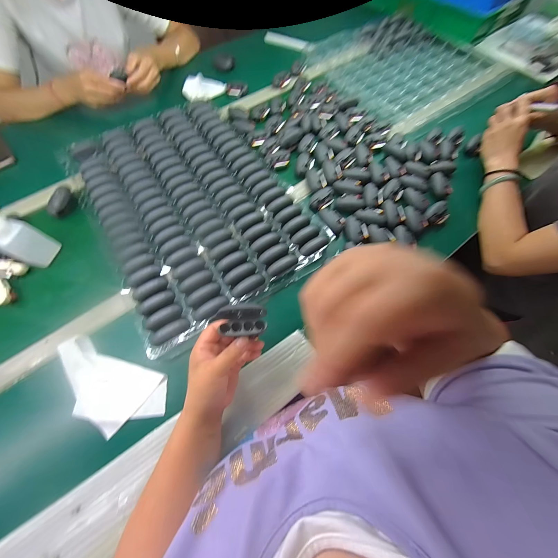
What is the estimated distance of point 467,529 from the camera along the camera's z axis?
0.463 feet

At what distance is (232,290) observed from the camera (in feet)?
1.417

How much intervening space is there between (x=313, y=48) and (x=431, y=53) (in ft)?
1.185

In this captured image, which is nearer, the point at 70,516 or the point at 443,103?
the point at 70,516

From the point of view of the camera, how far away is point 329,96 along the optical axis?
25.76 inches

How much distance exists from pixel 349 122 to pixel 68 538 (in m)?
0.940

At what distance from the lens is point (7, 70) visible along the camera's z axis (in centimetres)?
59.6

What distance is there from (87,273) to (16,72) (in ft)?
1.867

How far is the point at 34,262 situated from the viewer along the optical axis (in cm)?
45.0

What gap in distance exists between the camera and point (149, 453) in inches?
13.78

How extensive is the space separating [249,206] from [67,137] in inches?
22.88

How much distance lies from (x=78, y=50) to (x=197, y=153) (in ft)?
1.658

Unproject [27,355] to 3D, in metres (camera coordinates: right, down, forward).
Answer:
(-0.427, 0.130, 0.398)

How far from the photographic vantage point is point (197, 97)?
0.658m

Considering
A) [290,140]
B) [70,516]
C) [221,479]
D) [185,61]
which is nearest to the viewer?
[221,479]

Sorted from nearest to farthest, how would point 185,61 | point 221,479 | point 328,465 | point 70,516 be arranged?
point 328,465 → point 221,479 → point 70,516 → point 185,61

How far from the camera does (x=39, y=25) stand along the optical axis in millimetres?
592

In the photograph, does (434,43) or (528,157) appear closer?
(528,157)

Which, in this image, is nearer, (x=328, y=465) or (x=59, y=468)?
(x=328, y=465)

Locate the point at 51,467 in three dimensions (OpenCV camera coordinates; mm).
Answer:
(-451, 373, 464)

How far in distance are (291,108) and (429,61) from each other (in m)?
0.463

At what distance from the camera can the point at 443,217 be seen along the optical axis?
1.630ft

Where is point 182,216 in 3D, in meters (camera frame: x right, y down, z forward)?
(-0.204, -0.133, 0.495)
